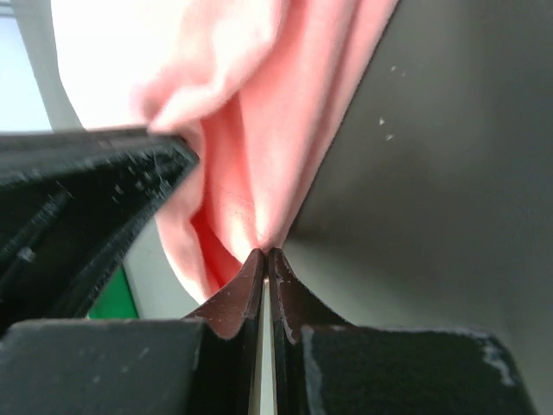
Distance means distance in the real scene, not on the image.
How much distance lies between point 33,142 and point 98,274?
4.2 centimetres

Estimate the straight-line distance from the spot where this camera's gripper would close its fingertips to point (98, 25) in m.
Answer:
0.161

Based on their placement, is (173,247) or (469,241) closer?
(469,241)

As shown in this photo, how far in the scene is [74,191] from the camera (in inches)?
3.49

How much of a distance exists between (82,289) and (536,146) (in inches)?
4.96

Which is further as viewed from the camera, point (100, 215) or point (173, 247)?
point (173, 247)

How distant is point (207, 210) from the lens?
0.535 feet

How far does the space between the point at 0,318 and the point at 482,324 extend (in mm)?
132

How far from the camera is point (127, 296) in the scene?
0.491m

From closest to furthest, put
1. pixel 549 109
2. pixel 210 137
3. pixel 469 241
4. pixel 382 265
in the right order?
1. pixel 549 109
2. pixel 469 241
3. pixel 382 265
4. pixel 210 137

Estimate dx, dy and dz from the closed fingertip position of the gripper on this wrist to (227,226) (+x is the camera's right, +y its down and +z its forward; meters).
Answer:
(-0.019, -0.012, 0.010)

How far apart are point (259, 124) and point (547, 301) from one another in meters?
0.101

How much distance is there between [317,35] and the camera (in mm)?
102

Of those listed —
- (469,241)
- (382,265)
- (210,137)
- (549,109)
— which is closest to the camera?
(549,109)

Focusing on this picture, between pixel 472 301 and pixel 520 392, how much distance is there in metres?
0.072

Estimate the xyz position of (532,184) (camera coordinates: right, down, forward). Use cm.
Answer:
(5.8, -0.6, 7.6)

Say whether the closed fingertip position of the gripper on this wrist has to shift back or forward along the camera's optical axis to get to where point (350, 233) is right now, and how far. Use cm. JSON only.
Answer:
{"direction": "back", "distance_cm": 2.5}

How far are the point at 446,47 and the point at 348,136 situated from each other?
0.126 feet

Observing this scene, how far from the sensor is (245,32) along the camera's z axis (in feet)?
0.372

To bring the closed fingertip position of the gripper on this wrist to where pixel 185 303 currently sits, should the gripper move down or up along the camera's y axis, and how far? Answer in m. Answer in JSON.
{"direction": "down", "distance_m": 0.064}

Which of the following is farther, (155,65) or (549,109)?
(155,65)

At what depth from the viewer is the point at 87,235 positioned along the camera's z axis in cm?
9.7

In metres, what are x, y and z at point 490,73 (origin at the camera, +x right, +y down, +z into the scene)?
(0.049, -0.031, 0.077)

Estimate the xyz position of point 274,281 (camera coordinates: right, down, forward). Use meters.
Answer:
(-0.001, 0.023, 0.108)

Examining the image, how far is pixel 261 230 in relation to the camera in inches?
5.55

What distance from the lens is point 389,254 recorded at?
0.112 meters

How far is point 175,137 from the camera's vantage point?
0.105 meters
